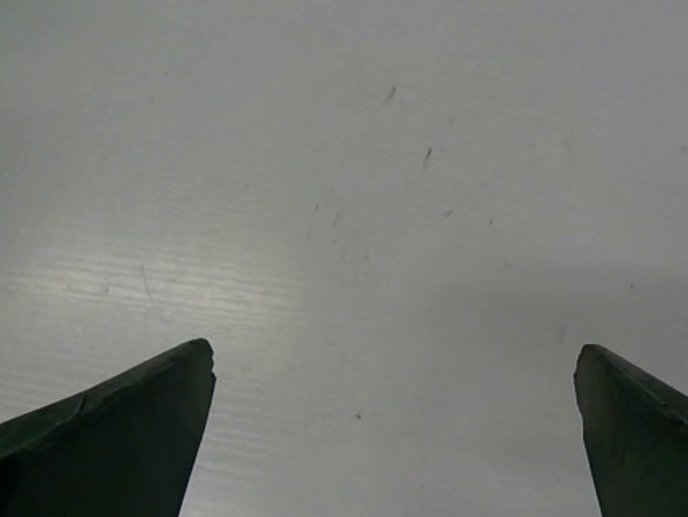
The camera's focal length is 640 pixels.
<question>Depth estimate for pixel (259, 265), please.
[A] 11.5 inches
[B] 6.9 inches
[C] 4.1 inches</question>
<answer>A</answer>
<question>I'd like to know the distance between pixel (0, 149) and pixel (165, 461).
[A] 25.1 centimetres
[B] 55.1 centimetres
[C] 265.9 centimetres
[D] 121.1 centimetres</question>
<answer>A</answer>
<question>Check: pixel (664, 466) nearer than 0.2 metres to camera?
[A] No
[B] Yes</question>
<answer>B</answer>
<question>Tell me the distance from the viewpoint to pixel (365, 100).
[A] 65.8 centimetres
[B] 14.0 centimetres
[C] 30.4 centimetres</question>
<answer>C</answer>
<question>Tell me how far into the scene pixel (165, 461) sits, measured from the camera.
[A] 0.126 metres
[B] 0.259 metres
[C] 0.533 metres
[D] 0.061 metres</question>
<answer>A</answer>
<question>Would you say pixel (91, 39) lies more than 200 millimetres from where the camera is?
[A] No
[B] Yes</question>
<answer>B</answer>
